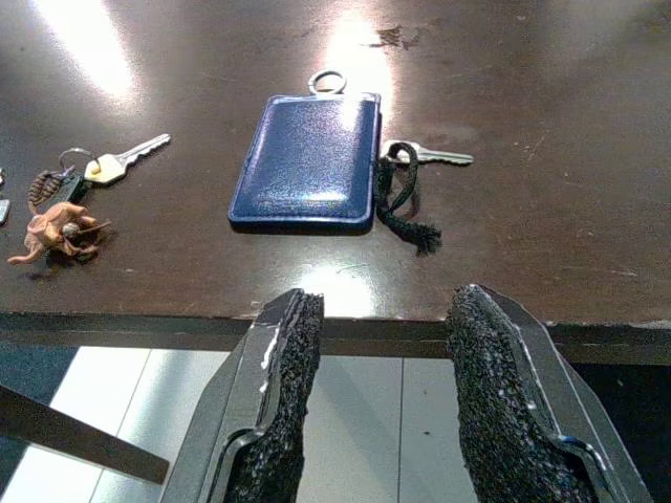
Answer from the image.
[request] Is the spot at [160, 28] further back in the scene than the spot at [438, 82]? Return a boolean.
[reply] true
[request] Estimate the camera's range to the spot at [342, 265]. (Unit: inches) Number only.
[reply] 7.5
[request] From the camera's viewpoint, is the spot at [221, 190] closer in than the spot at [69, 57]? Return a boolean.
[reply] true
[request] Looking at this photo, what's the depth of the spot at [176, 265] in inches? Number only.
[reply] 7.8
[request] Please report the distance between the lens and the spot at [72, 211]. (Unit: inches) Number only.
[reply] 8.1
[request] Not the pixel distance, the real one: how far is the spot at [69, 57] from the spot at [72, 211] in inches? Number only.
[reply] 8.3
